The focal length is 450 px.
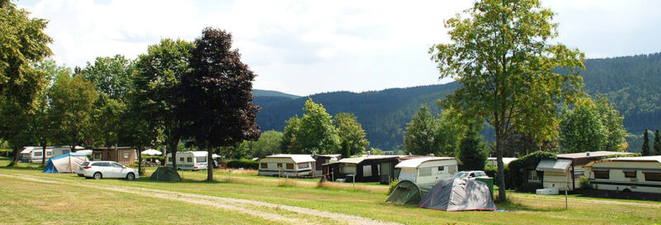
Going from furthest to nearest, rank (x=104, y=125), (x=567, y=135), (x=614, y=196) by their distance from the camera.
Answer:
(x=567, y=135) → (x=104, y=125) → (x=614, y=196)

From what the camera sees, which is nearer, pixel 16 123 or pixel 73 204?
pixel 73 204

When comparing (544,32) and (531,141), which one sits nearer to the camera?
(544,32)

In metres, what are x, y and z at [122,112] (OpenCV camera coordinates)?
(-16.82, 0.03, 36.22)

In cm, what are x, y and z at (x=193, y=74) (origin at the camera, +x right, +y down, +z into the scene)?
(-1011, -278, 3309)

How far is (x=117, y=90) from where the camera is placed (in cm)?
5675

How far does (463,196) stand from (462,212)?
3.89 ft

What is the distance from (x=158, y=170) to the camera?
32438mm

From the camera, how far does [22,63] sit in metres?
16.7

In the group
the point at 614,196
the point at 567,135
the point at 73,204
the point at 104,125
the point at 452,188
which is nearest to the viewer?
the point at 73,204

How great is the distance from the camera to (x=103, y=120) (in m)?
44.4

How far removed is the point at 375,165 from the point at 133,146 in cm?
2145

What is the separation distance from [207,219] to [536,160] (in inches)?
1175

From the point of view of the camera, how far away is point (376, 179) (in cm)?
4256

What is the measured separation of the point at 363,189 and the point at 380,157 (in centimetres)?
1412

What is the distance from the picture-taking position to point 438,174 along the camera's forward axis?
115 feet

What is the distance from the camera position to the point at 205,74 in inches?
1314

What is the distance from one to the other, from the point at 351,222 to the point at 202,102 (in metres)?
23.6

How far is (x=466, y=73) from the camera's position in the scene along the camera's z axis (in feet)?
74.3

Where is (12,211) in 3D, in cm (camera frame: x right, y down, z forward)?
(-825, 256, 1162)

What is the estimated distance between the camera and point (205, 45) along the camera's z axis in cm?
3362

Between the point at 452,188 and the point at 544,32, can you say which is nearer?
the point at 452,188

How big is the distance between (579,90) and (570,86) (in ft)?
3.22
